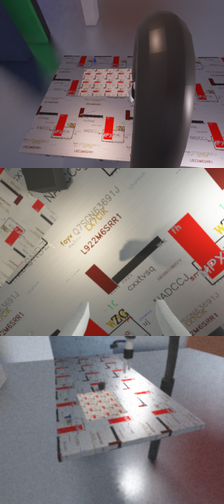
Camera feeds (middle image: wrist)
Prompt: How does the arm need to move the fingertips, in the gripper frame, to reach the block located at column 43, row 173 (millimetres)? Roughly is fine. Answer in a sentence.
Response: For the tool tip to get to the block located at column 43, row 173, move it 90 millimetres to the left, 125 millimetres up and 74 millimetres forward.

